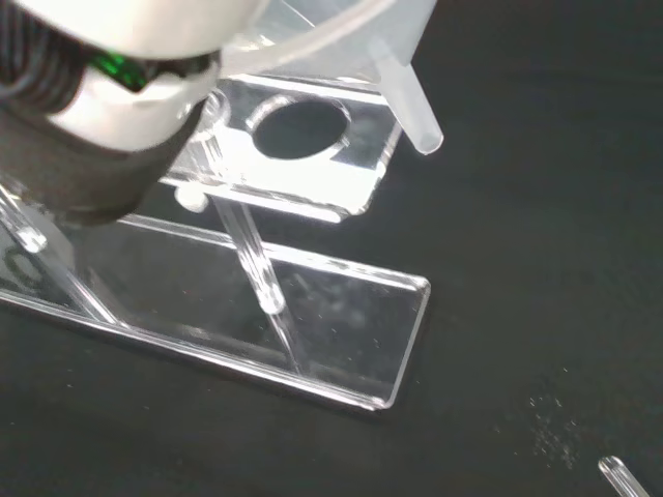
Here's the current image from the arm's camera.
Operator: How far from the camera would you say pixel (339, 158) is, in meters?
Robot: about 0.269 meters
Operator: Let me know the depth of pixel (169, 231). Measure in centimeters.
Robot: about 50.1 centimeters
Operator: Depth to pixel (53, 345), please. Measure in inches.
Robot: about 17.9 inches
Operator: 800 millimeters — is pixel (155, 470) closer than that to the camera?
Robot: yes
